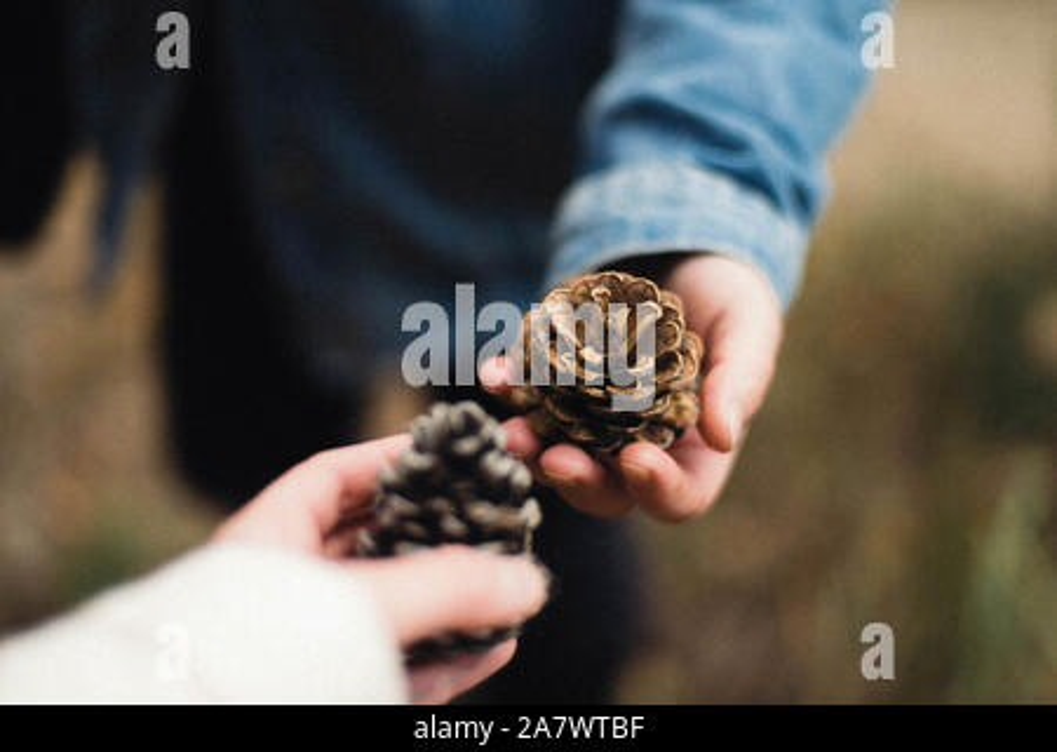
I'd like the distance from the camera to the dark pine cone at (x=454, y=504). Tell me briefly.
Around 18.6 in.
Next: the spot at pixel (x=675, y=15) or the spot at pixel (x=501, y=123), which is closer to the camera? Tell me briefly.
The spot at pixel (x=675, y=15) is closer to the camera.
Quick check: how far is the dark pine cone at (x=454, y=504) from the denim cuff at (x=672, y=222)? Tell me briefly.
About 7.1 in apart.
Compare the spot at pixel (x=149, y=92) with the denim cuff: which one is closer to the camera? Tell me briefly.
The nearer one is the denim cuff.
